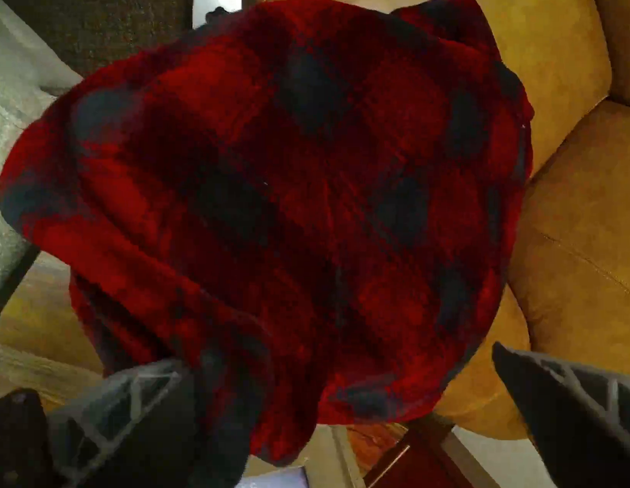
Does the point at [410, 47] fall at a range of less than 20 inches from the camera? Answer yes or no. yes
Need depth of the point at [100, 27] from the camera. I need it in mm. 772
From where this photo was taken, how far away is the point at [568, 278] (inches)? 22.5
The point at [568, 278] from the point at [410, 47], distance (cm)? 51.3
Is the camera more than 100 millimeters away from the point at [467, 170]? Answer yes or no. yes
